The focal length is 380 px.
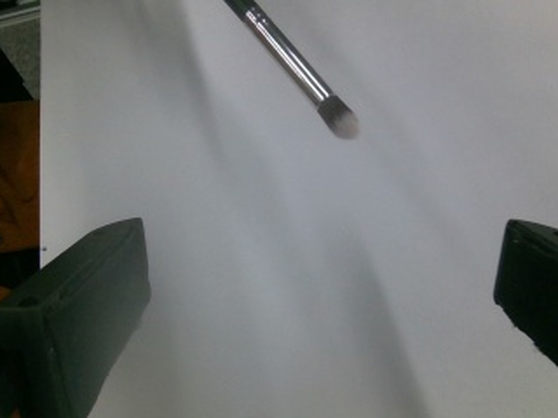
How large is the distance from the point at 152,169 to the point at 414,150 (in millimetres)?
132

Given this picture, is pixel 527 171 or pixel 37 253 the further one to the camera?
pixel 37 253

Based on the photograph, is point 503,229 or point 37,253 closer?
point 503,229

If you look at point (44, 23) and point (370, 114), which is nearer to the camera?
point (370, 114)

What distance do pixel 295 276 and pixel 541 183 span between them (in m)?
0.125

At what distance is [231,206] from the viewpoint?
0.606 feet

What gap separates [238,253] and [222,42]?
0.410 feet

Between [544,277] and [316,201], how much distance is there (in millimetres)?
113

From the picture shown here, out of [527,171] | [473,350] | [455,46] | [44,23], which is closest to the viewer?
[473,350]

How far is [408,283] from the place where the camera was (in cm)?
16.7

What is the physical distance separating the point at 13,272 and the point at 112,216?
11.5 cm

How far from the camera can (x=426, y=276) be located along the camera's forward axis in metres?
0.167

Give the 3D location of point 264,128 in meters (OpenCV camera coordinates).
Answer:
(-0.008, -0.042, 0.198)

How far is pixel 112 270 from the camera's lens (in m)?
0.075

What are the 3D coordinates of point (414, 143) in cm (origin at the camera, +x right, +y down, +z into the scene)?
(6.8, -3.3, 18.9)

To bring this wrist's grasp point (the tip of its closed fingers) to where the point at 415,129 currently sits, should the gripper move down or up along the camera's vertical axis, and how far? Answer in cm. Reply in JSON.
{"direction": "up", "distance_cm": 4.7}

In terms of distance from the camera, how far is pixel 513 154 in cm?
18.3

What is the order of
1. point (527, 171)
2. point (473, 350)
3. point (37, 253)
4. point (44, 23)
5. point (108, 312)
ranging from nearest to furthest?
point (108, 312) < point (473, 350) < point (527, 171) < point (44, 23) < point (37, 253)

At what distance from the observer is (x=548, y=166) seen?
17.9 cm

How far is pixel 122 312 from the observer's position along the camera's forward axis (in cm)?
7.8

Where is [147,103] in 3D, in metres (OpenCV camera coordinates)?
(-0.072, -0.058, 0.208)

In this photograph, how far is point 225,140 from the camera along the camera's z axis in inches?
7.76

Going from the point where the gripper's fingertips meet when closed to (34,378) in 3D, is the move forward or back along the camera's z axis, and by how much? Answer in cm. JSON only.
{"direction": "back", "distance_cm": 5.5}

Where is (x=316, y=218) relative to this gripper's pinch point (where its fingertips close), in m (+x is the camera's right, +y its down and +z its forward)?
(0.007, -0.002, 0.067)

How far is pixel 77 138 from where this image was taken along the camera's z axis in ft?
0.668

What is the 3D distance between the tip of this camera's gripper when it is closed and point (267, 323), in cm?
7.1

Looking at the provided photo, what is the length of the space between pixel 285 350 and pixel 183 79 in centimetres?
15.3
